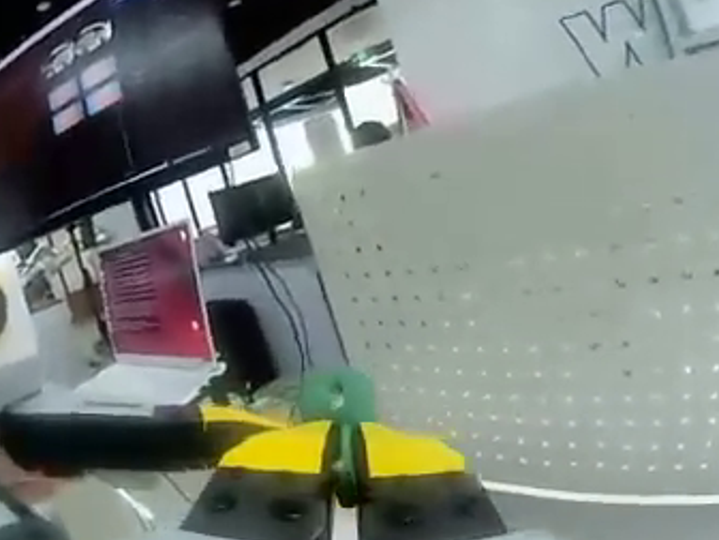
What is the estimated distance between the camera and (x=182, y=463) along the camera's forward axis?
18.0cm

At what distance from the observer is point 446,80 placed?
2.60m

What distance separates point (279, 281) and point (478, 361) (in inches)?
91.10

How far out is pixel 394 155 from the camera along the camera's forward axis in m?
0.37

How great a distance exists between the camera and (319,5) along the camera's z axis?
11.496ft

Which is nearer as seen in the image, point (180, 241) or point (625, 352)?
point (625, 352)

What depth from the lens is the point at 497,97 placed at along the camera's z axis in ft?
8.09

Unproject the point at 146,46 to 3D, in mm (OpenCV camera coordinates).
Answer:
(-314, -323, 554)

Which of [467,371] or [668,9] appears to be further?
[668,9]

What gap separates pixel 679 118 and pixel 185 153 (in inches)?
23.10

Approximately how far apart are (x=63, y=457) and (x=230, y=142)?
50.0 cm

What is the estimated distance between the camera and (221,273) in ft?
9.38

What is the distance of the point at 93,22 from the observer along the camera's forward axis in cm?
55.0

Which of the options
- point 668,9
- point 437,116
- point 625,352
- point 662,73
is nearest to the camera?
point 662,73

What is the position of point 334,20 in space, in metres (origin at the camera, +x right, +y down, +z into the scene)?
(-0.208, -2.264, 3.683)

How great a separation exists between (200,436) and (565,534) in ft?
1.15

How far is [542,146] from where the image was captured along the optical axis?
0.29 m

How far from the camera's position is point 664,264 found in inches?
10.38

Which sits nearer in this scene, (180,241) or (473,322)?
(473,322)

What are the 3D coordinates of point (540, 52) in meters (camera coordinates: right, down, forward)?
(1.121, -1.280, 2.364)

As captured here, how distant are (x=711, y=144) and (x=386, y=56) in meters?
3.80

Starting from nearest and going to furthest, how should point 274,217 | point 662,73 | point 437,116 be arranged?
point 662,73
point 437,116
point 274,217

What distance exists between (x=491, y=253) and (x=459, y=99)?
2.54 m
